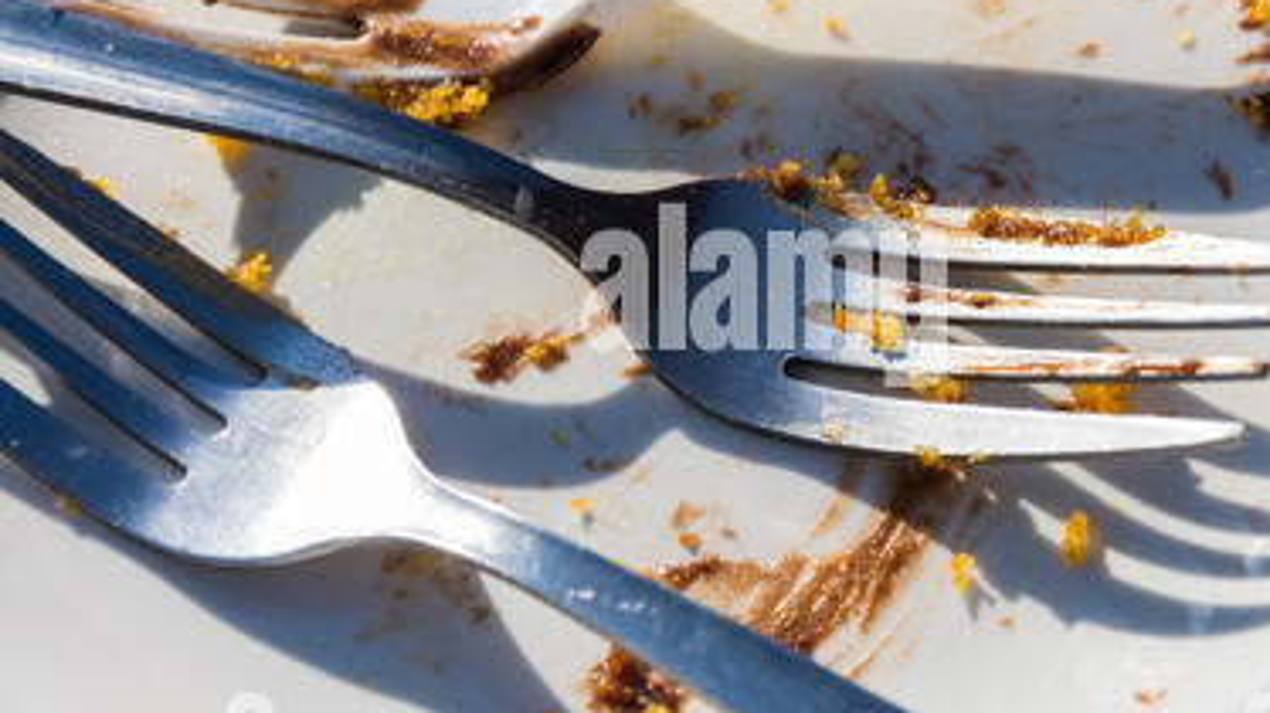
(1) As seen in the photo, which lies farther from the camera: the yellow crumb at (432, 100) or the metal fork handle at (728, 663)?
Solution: the yellow crumb
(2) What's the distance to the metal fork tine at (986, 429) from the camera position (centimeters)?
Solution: approximately 25.1 centimeters
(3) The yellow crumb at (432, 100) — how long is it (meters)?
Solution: approximately 0.015 meters
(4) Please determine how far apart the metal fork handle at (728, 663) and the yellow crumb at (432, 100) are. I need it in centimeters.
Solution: approximately 7.7 centimeters
